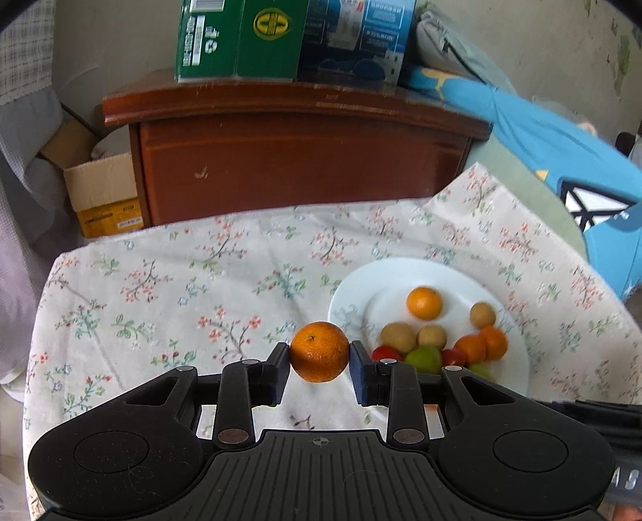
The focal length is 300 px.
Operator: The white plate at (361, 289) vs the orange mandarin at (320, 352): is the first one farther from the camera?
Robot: yes
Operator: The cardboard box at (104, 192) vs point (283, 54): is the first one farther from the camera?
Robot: yes
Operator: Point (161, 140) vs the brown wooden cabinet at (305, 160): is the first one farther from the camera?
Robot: no
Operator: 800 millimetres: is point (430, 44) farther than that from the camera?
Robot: no
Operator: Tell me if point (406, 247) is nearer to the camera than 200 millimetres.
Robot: no
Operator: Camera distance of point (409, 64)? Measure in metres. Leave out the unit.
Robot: 0.502
